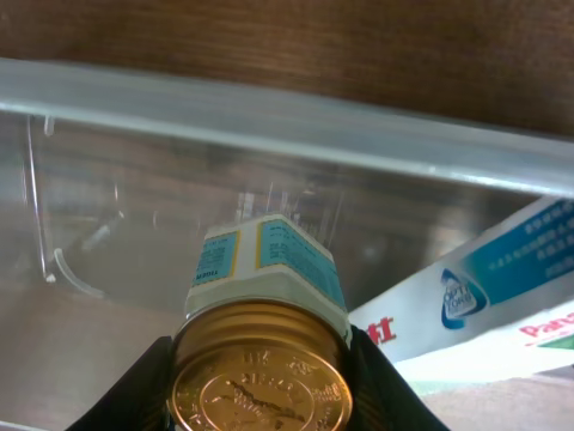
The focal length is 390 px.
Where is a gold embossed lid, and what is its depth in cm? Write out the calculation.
Pixel: (258, 351)
Endpoints: (175, 366), (337, 366)
Size in pixels = 337 - 175 = 162 px
Real size ≈ 3.2 cm
Distance from the camera = focal length · real size / size in pixels = 390 · 3.2 / 162 = 7.7 cm
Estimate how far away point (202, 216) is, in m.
0.171
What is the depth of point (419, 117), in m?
0.147
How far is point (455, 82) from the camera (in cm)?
14.0
